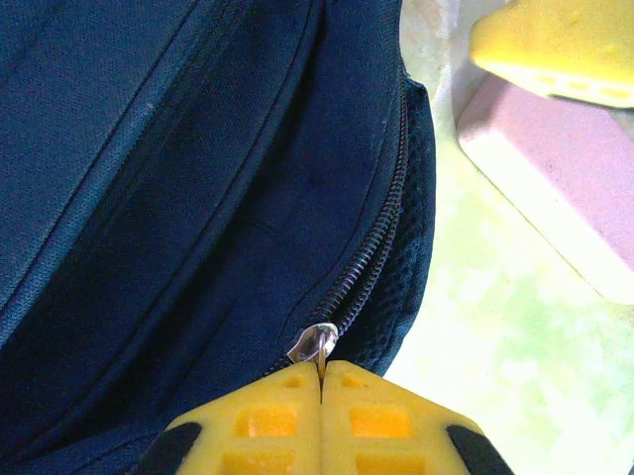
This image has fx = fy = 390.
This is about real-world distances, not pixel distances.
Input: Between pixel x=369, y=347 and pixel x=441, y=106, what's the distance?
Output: around 0.15 meters
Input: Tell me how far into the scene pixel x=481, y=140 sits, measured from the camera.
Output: around 0.20 meters
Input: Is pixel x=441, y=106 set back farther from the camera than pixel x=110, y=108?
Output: yes
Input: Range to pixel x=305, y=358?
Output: around 0.09 meters
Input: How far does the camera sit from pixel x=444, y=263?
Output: around 0.21 meters
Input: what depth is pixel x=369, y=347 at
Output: around 0.12 meters
